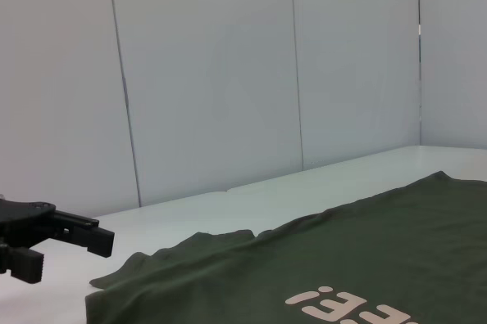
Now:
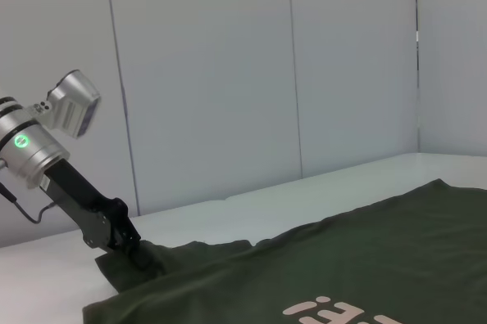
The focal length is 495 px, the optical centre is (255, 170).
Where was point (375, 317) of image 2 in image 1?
[377, 307]
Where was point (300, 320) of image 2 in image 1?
[303, 309]
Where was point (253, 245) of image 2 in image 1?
[256, 235]
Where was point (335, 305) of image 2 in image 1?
[338, 295]
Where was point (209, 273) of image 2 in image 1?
[211, 263]
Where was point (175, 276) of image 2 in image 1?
[177, 266]
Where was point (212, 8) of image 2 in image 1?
out of view
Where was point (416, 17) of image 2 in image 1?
[418, 9]
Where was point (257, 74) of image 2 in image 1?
[258, 65]
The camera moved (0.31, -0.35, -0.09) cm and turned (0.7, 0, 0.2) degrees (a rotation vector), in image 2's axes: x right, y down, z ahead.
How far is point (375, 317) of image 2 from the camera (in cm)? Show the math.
Same point in image 1: (377, 307)
Lens distortion: small
Corrected for the turn = (377, 307) rotated by (-0.7, 0, -0.2) degrees = (378, 313)
Shift in y = 313 - 317 = -4 px, too small to triangulate
Depth by eye: about 42.3 cm
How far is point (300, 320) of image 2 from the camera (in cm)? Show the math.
Same point in image 1: (303, 309)
Lens distortion: small
Corrected for the turn = (303, 309) rotated by (-0.7, 0, -0.2) degrees = (304, 315)
Shift in y = 315 - 320 = -5 px, too small to triangulate
Depth by eye: about 42.9 cm
